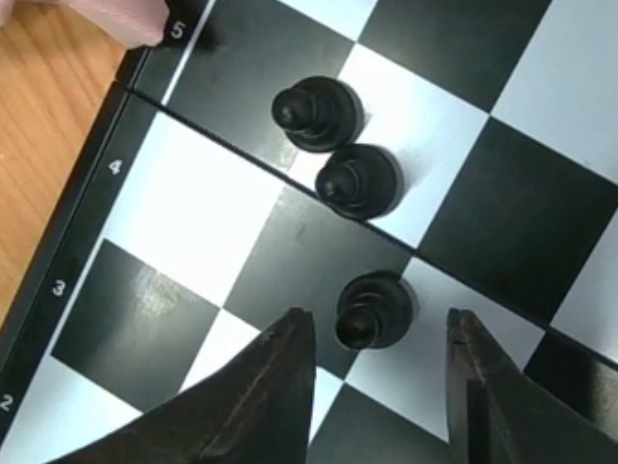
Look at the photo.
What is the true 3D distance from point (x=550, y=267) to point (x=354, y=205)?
0.04 metres.

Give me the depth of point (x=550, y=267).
0.16 metres.

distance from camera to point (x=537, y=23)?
0.15 metres.

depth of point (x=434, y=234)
0.16 metres.

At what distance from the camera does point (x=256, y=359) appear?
0.12 metres.

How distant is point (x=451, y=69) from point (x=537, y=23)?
0.02 metres.

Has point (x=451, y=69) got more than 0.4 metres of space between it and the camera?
No.

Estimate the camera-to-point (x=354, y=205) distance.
0.16 metres.

